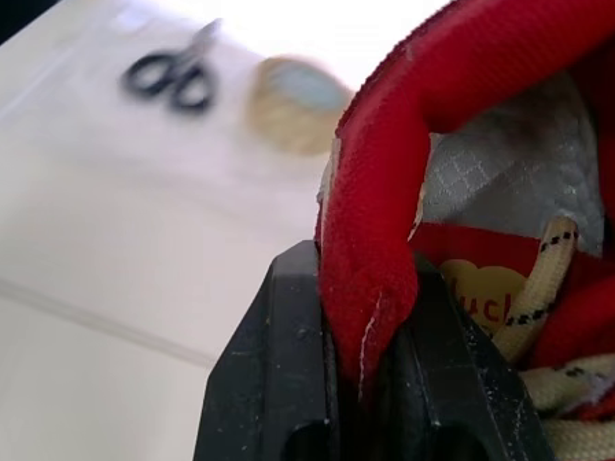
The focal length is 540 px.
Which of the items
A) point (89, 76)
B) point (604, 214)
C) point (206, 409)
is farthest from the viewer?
point (89, 76)

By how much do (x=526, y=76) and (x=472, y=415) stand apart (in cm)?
3.9

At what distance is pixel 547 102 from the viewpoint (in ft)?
0.287

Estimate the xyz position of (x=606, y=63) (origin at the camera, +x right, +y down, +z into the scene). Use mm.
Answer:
(40, -22, 73)

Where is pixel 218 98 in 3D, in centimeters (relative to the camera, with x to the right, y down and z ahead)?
(-8.8, -13.2, 52.9)

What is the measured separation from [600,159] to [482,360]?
4.3 cm

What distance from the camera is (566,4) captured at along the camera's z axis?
2.38 inches

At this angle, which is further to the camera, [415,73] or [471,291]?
[471,291]

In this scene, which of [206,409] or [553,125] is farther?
[553,125]

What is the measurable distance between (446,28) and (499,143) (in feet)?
0.115

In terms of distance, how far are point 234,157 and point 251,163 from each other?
0.056 ft

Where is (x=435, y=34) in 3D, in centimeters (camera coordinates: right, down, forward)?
(1.5, -2.3, 6.4)

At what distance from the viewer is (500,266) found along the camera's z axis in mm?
89

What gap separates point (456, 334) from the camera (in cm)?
6.4

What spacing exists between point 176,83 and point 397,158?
498 millimetres

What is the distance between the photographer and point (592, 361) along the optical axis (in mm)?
68

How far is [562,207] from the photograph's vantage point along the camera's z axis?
0.287 ft

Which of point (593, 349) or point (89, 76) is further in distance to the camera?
point (89, 76)

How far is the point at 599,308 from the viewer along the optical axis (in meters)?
0.068

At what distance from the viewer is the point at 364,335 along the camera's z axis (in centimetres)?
6.2

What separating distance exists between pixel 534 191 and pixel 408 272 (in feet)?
0.133

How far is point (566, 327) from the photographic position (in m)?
0.070

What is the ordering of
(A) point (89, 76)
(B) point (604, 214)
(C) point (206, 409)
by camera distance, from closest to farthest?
(C) point (206, 409), (B) point (604, 214), (A) point (89, 76)
